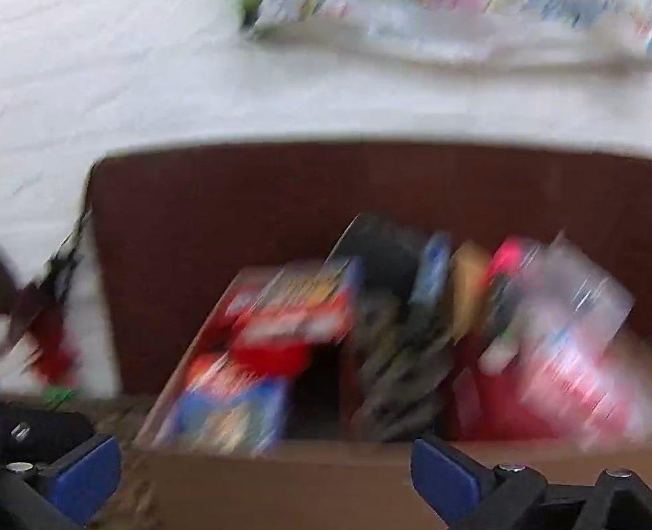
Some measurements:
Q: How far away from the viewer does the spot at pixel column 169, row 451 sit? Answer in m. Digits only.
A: 0.207
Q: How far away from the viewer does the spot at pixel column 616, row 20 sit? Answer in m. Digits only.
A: 0.370
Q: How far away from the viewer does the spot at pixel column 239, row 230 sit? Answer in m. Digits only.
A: 0.452
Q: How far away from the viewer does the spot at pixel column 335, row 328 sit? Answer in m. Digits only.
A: 0.268
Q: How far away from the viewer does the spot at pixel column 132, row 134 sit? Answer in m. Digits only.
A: 0.446
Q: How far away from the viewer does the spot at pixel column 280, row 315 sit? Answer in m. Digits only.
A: 0.278
